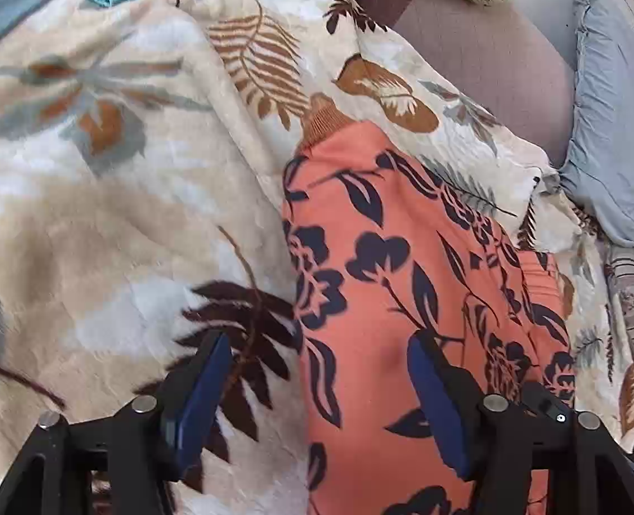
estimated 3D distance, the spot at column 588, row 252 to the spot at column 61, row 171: 80.0 cm
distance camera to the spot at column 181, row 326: 15.1 cm
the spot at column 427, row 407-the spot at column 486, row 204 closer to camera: the spot at column 427, row 407
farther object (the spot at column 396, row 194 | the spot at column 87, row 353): the spot at column 396, row 194
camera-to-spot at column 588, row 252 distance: 54.4 cm
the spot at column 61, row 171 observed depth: 13.0 cm
